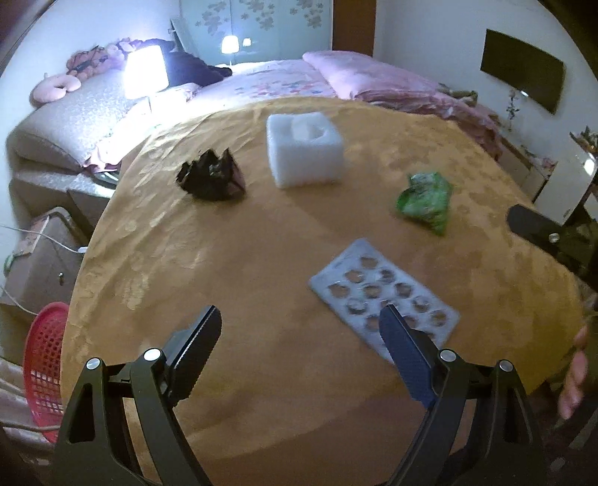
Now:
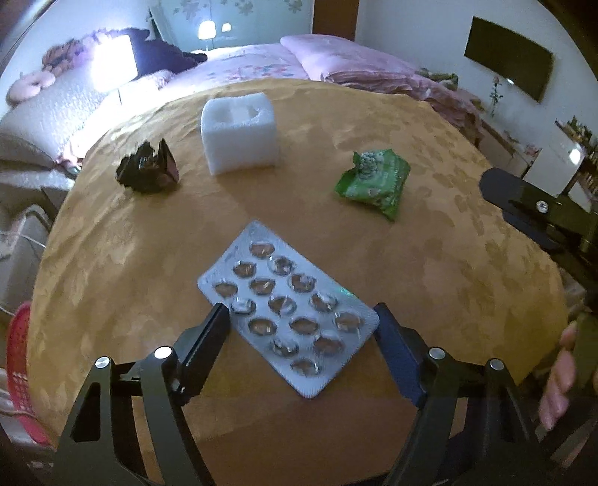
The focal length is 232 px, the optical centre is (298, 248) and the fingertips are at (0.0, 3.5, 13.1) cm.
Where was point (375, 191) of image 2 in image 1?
[429, 209]
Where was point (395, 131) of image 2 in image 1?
[432, 152]
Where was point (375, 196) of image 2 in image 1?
[428, 213]
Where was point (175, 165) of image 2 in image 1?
[241, 175]
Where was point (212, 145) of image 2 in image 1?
[282, 160]
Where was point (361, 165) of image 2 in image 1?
[415, 185]
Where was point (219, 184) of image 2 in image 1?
[288, 196]
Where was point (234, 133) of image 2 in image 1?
[305, 150]
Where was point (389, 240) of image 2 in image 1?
[441, 252]
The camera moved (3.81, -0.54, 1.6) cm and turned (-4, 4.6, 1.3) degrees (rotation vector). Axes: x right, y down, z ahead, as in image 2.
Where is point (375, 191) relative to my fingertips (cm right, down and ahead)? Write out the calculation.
Same point in image 1: (429, 209)
Lens distortion: too large to triangulate
Estimated depth ≈ 16.0 cm
Right of the camera ≈ 5.6 cm
Down from the camera ≈ -4.2 cm
From the fingertips = (right, down, depth) − fingertips = (5.6, -4.2, 16.0) − (0.0, 3.5, 13.1) = (5.6, -7.7, 2.9) cm
Between the fingers? no
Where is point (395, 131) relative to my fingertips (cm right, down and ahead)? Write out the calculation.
Same point in image 1: (432, 152)
Lens distortion: too large to triangulate
Estimated depth ≈ 25.1 cm
Right of the camera ≈ 12.4 cm
Down from the camera ≈ -15.2 cm
From the fingertips = (right, down, depth) − fingertips = (12.4, -15.2, 25.1) − (0.0, 3.5, 13.1) = (12.4, -18.7, 12.0) cm
Between the fingers? no
